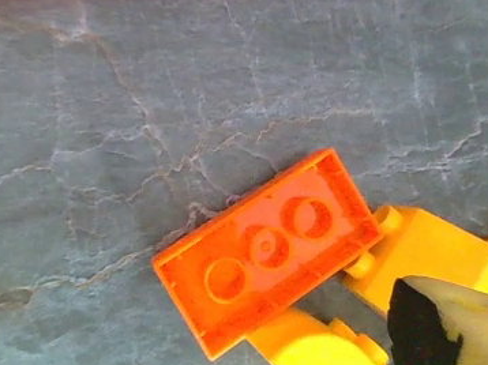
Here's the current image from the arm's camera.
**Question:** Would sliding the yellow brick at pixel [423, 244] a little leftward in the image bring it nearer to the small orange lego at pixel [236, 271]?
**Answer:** yes

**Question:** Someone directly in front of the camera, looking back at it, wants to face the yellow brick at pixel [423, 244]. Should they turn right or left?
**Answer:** left

